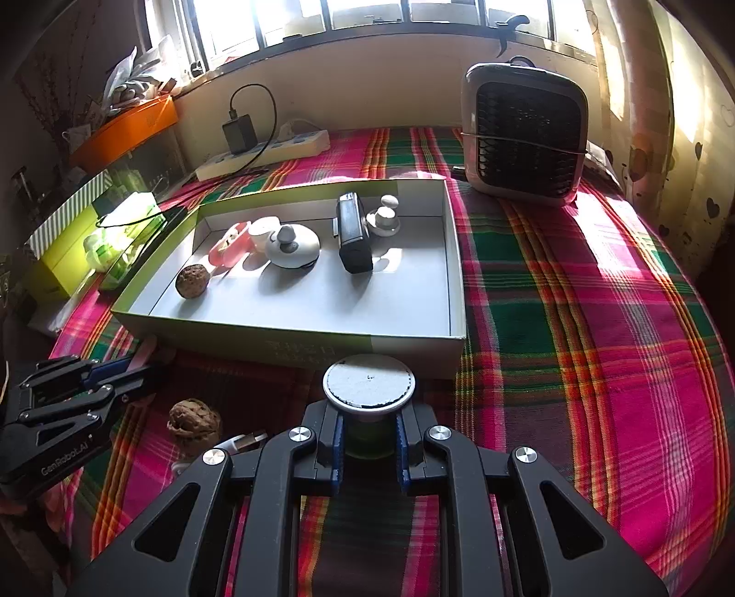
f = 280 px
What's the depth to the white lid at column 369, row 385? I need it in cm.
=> About 10.1 centimeters
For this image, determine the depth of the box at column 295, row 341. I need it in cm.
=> About 12.3 centimeters
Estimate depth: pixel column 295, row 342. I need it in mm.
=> About 123 millimeters
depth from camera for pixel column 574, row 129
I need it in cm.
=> About 14.9 centimeters
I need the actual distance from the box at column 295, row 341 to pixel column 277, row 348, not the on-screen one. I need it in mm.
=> About 14 millimeters
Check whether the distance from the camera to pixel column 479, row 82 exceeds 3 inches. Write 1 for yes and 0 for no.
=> 1
